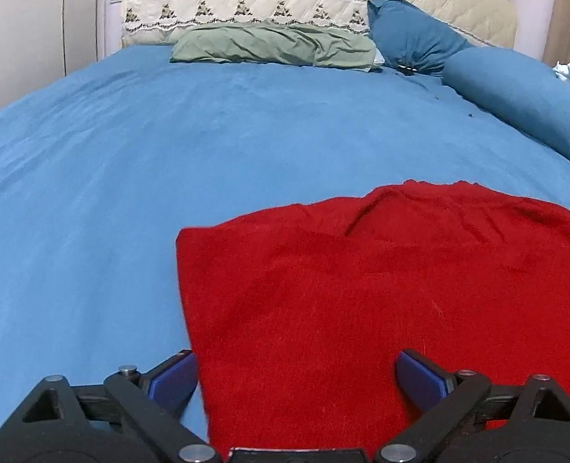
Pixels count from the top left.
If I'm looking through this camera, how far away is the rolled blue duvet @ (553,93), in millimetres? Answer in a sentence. The rolled blue duvet @ (553,93) has a depth from the camera of 524 mm.
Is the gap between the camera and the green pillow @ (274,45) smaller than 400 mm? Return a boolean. false
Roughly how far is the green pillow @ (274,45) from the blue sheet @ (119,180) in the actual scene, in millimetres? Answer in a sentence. The blue sheet @ (119,180) lies at a distance from the green pillow @ (274,45) of about 799 mm.
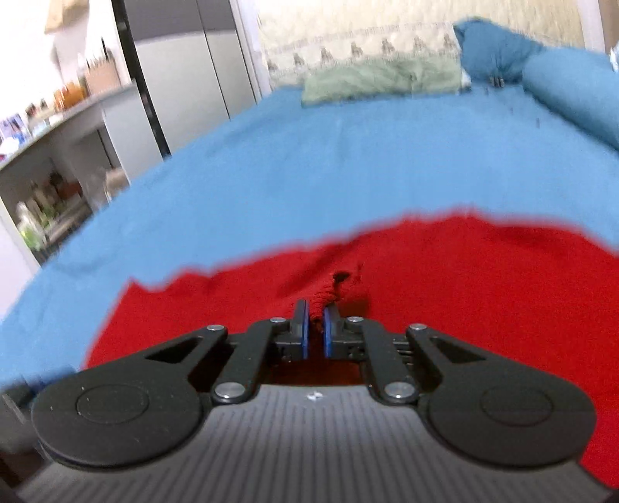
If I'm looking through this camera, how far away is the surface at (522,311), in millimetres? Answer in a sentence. The surface at (522,311) has a depth from the camera of 192 mm.
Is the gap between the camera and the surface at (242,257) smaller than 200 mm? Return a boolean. false
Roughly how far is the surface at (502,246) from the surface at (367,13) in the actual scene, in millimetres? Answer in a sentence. The surface at (367,13) lies at a distance from the surface at (502,246) of about 1269 mm.
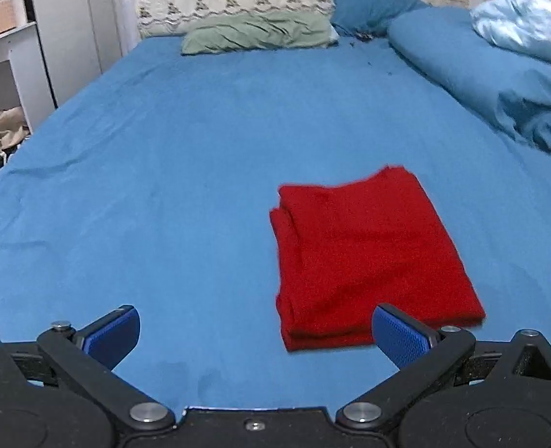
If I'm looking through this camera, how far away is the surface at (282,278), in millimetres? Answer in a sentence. The surface at (282,278) has a depth from the camera of 393 mm.
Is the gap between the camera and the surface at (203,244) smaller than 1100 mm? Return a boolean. true
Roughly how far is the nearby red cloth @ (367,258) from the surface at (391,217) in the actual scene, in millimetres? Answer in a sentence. The surface at (391,217) lies at a distance from the nearby red cloth @ (367,258) of about 80 mm.
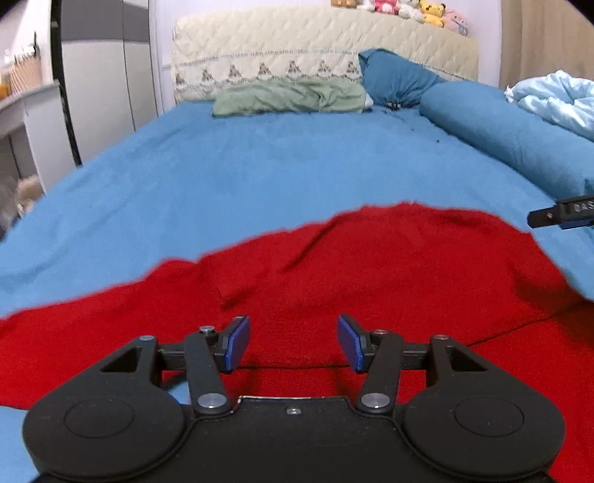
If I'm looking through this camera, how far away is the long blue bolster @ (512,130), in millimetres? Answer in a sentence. The long blue bolster @ (512,130) has a depth from the camera of 483 mm.
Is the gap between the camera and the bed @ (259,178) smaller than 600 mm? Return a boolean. true
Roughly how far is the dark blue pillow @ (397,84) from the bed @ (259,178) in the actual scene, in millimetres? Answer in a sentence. The bed @ (259,178) lies at a distance from the dark blue pillow @ (397,84) of about 1077 mm.
